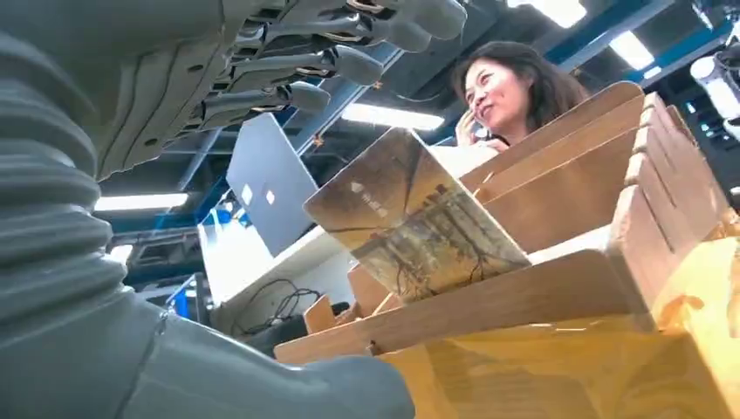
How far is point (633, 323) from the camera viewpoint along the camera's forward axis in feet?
0.25

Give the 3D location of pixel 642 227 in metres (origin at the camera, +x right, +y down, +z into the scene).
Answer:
(0.064, 0.004, 0.088)

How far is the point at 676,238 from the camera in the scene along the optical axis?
0.328 feet

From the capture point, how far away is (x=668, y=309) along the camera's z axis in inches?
3.10

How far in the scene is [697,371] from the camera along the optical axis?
70 mm

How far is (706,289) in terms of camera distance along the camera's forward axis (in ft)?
0.30

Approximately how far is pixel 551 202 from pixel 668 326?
0.299ft

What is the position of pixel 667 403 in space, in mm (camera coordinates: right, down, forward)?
(58, 37, 73)

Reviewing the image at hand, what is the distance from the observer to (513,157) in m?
0.22

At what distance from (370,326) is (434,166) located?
0.07 metres

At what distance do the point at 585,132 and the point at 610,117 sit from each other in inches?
0.50

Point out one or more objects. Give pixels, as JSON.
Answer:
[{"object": "box", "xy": [558, 298]}]

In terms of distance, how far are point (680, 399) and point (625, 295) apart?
21 millimetres

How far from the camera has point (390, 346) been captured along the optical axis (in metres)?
0.13

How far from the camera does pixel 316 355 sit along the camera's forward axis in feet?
0.55
